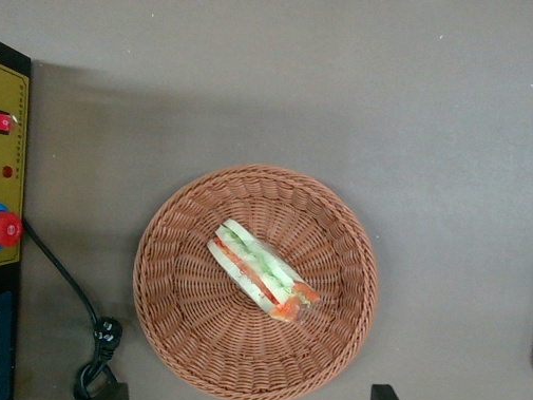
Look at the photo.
### Which is longer when measured in real life, the sandwich at x=259, y=269 or the basket at x=185, y=317?
The basket.

### camera frame: the location of the basket at x=185, y=317 relative to the sandwich at x=259, y=269, as left/right, up/down, forward/back distances?
10.3 cm to the left, 6.5 cm down, 8.6 cm forward.

